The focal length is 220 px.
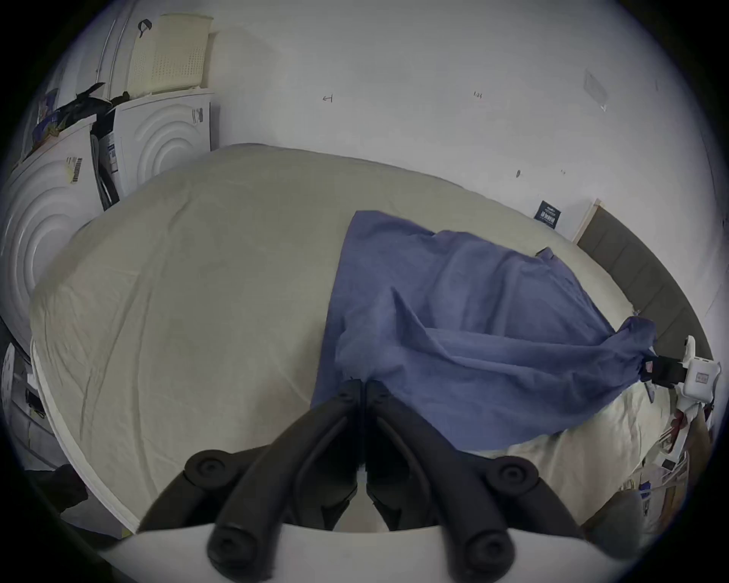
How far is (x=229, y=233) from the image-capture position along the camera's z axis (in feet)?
0.912

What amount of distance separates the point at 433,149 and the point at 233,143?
1041mm

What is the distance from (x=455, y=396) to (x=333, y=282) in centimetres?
17.6

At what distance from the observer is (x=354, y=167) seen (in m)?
0.679

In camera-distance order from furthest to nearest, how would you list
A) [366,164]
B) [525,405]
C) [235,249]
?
1. [366,164]
2. [235,249]
3. [525,405]

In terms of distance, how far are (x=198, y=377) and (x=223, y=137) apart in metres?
1.319

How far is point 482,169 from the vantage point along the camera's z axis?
2.735 feet

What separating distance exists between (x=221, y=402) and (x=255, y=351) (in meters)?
0.056

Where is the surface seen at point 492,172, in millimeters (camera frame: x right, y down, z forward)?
(622, -588, 831)

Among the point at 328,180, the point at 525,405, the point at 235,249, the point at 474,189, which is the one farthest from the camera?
the point at 474,189

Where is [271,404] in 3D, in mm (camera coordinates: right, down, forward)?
(-75, 90, 148)

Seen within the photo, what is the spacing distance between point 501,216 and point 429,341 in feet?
2.417

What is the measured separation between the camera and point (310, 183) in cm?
46.7

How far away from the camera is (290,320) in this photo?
0.203m

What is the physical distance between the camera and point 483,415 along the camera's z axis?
156 mm

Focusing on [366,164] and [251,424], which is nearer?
[251,424]

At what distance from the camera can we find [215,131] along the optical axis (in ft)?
2.593

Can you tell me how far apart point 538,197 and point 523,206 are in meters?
0.113

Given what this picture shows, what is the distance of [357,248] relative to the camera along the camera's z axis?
0.962 ft

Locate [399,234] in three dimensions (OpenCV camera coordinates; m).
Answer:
(0.054, -0.090, 0.324)

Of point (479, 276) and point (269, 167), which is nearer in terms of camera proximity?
point (479, 276)

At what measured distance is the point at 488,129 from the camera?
2.285 feet
